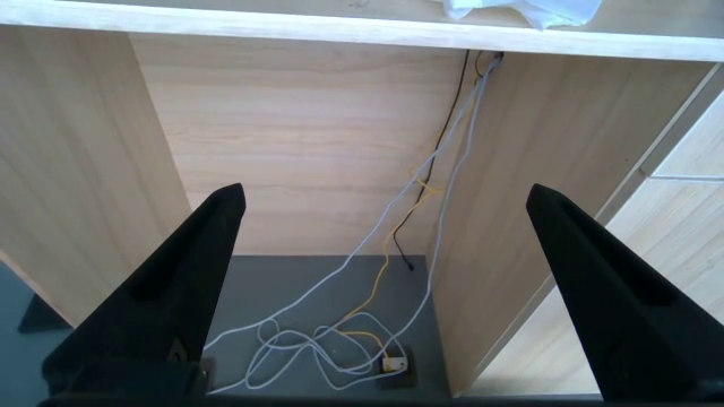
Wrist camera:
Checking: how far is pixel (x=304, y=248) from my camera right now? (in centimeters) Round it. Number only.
125

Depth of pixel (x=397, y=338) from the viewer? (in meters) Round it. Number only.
1.12

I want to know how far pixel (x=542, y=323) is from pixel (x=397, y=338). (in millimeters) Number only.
521

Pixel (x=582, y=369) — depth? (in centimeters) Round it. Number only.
86

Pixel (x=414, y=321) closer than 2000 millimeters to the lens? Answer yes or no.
yes

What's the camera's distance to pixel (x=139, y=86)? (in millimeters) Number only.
792

